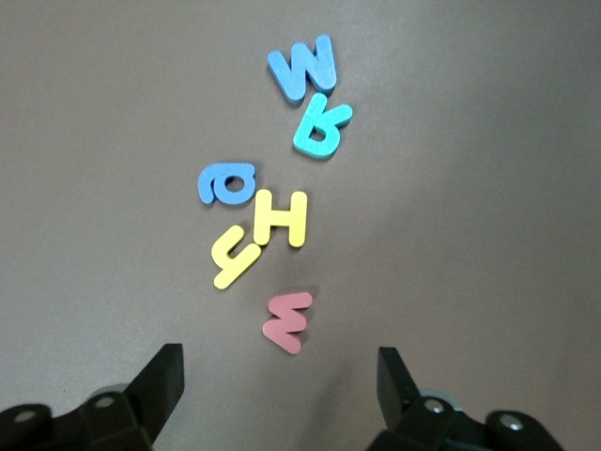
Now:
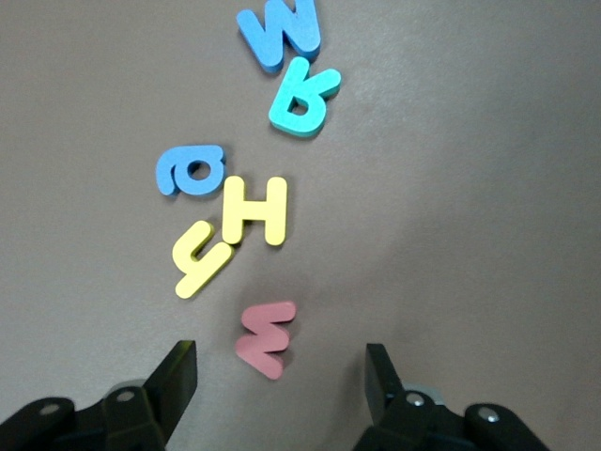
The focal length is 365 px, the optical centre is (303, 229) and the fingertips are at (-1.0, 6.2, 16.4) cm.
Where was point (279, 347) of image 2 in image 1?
[298, 328]
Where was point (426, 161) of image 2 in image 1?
[418, 181]
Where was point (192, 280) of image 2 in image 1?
[228, 274]
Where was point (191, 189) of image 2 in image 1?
[227, 199]
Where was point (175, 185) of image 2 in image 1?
[214, 195]
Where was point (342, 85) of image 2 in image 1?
[352, 117]
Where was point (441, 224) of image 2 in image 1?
[428, 232]
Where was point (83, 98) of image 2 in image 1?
[133, 116]
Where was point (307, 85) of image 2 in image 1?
[325, 116]
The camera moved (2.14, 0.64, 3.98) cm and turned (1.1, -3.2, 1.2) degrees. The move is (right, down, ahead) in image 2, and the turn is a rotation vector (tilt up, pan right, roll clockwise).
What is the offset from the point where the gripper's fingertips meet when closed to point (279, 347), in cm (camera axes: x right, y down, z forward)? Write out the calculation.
In image 1: (298, 328)
Lens distortion: small
Corrected for the turn = (298, 328) rotated by (-1.1, 3.2, -1.2) degrees = (321, 336)
Disparity in x = 321 - 279 = 42 px
Pixels from centre = 321 - 303 = 18 px
Depth = (focal length * move right - pixels from centre * move ahead) / disparity = (365 * 2.14 - 18 * 3.98) / 42 = (781.1 - 71.64) / 42 = 709.46 / 42 = 16.9 cm
Right of the camera = (x - centre x) * depth / focal length = (279 - 303) * 16.9 / 365 = -1.1 cm
Down from the camera = (y - centre y) * depth / focal length = (347 - 229) * 16.9 / 365 = 5.5 cm
Offset = (right, down, depth) - fingertips = (-1.1, 5.5, 16.9) - (-1.0, 6.2, 16.4) = (-0.1, -0.7, 0.5) cm
Would closing now pinch that exact spot? maybe
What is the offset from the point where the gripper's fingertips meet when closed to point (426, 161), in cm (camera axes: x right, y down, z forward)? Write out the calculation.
In image 1: (418, 181)
Lens distortion: small
Corrected for the turn = (418, 181) rotated by (-1.1, 3.2, -1.2) degrees = (440, 185)
Disparity in y = 185 - 161 = 24 px
Pixels from centre = 185 - 229 = -44 px
Depth = (focal length * move down - pixels from centre * move ahead) / disparity = (365 * 0.64 - (-44) * 3.98) / 24 = (233.6 - (-175.12)) / 24 = 408.72 / 24 = 17.0 cm
Right of the camera = (x - centre x) * depth / focal length = (426 - 303) * 17.0 / 365 = 5.7 cm
Down from the camera = (y - centre y) * depth / focal length = (161 - 229) * 17.0 / 365 = -3.2 cm
Offset = (right, down, depth) - fingertips = (5.7, -3.2, 17.0) - (-1.0, 6.2, 16.4) = (6.7, -9.4, 0.6) cm
Would closing now pinch that exact spot? no
